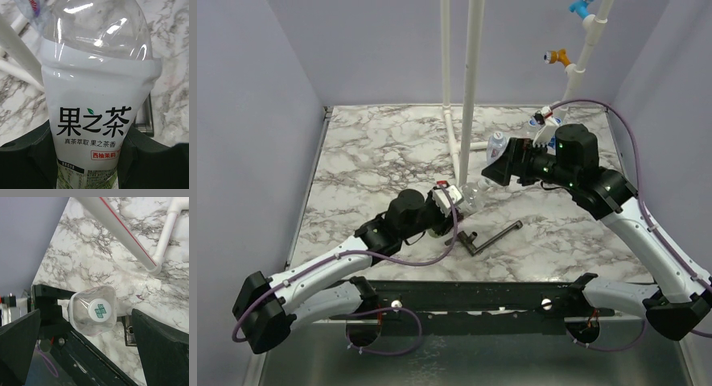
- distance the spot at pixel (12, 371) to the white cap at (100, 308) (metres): 0.121
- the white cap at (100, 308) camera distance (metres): 0.196
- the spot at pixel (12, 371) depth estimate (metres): 0.094
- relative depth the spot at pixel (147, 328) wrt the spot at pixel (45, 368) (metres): -0.509
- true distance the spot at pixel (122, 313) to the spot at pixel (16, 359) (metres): 0.394
